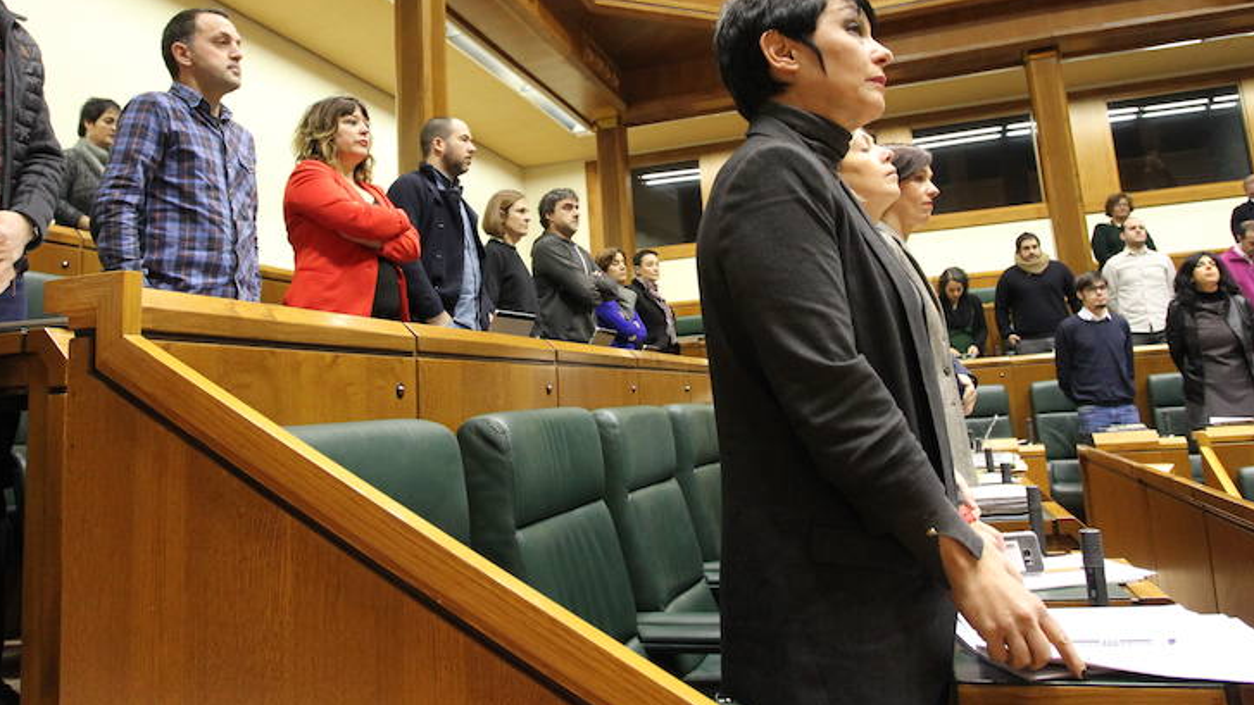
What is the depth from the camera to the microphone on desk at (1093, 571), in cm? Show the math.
Edge pixels: (1089, 527), (1100, 606)
True size across the view ≈ 7.3 cm
Size in the image = sqrt((1100 - 1089)^2 + (606 - 527)^2) = 80 px
Focal length ≈ 1060 px
Depth = focal length * true size / size in the image = 1060 * 7.3 / 80 = 96.7 cm
